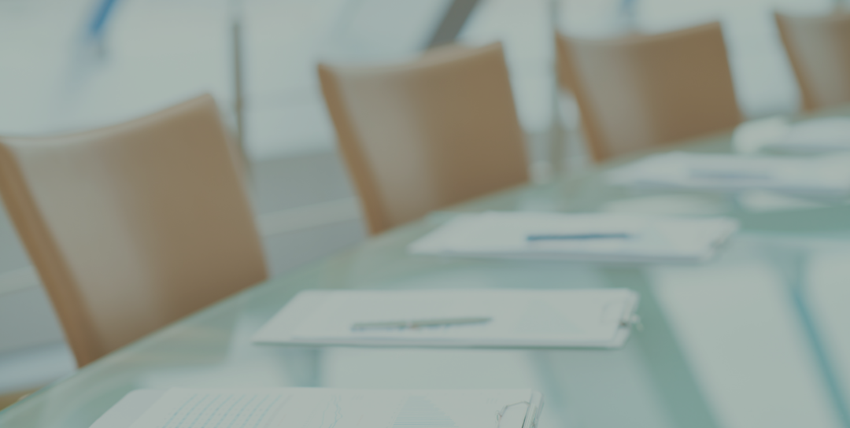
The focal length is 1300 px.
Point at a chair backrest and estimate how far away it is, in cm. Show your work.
Pixel: (426, 131)
Endpoints: (339, 142), (518, 119)
Size in pixels = √((518 − 339)² + (142 − 119)²) = 180 px
True size ≈ 28.7 cm
Distance from the camera = focal length × true size ÷ size in pixels = 1300 × 28.7 ÷ 180 = 207.3 cm
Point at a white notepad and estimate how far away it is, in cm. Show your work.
Pixel: (430, 306)
Endpoints: (256, 333), (634, 316)
Size in pixels = √((634 − 256)² + (333 − 316)²) = 378 px
True size ≈ 37.0 cm
Distance from the camera = focal length × true size ÷ size in pixels = 1300 × 37.0 ÷ 378 = 127.2 cm
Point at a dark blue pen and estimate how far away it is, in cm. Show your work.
Pixel: (578, 236)
Endpoints: (526, 237), (630, 235)
Size in pixels = √((630 − 526)² + (237 − 235)²) = 104 px
True size ≈ 11.7 cm
Distance from the camera = focal length × true size ÷ size in pixels = 1300 × 11.7 ÷ 104 = 146.2 cm
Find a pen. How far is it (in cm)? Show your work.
Pixel: (419, 323)
Endpoints: (351, 327), (492, 319)
Size in pixels = √((492 − 351)² + (327 − 319)²) = 141 px
True size ≈ 13.6 cm
Distance from the camera = focal length × true size ÷ size in pixels = 1300 × 13.6 ÷ 141 = 125.4 cm
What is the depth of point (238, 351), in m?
1.251
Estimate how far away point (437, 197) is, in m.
2.080
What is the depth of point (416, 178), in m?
2.044
